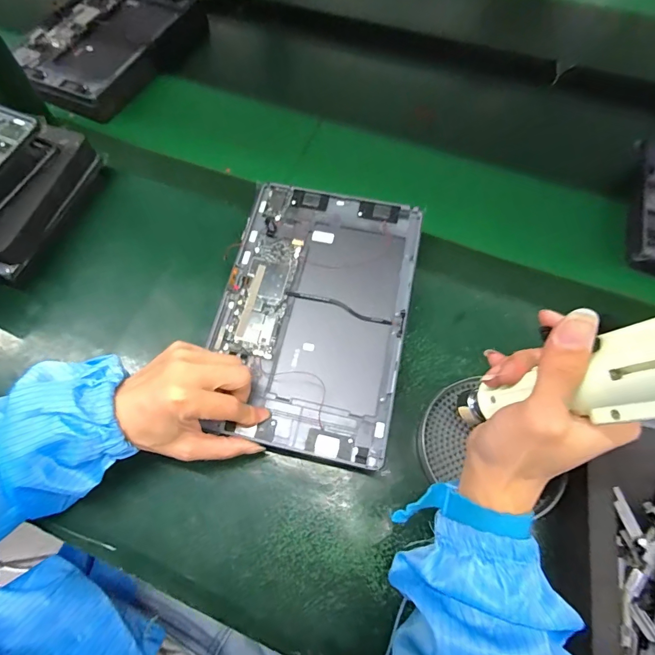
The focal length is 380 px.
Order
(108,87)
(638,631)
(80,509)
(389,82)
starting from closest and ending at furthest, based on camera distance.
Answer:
(638,631) → (80,509) → (108,87) → (389,82)

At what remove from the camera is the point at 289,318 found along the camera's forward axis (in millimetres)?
347

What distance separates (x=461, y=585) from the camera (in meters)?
0.22

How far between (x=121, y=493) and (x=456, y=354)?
0.32 m

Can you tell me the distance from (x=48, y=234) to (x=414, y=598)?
45.2cm

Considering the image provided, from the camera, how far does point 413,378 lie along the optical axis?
1.161ft

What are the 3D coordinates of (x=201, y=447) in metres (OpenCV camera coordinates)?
(-0.095, 0.090, 0.278)

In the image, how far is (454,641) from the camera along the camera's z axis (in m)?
0.21

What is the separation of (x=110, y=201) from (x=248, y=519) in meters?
0.36

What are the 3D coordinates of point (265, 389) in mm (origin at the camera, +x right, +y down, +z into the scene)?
(-53, 53, 320)

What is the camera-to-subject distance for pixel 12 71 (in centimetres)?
52.6

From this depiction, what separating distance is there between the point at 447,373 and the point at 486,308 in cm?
8.1

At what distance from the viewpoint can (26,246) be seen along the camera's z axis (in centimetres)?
36.6

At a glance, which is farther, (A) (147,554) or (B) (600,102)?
(B) (600,102)

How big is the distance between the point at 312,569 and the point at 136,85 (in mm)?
599

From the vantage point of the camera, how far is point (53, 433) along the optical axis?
9.89 inches

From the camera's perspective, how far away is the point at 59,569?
30.0cm

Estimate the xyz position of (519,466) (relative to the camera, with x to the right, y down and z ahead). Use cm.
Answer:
(10.6, 7.7, 21.6)

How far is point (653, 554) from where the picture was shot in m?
0.28

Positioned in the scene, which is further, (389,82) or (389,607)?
(389,82)

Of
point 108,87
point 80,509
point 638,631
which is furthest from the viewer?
point 108,87

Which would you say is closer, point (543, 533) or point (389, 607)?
point (389, 607)

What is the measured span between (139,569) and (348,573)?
0.544 feet
